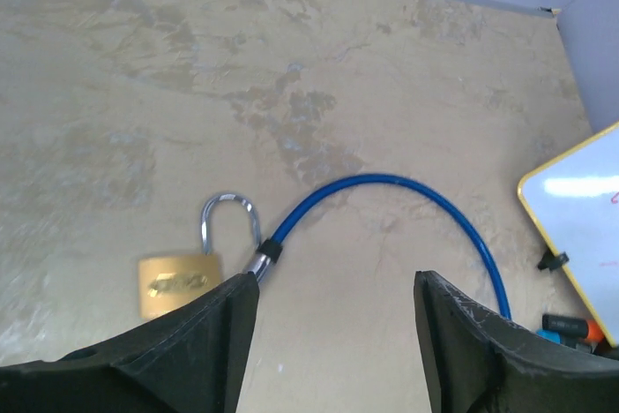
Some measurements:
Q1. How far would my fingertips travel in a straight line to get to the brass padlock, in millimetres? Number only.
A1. 241

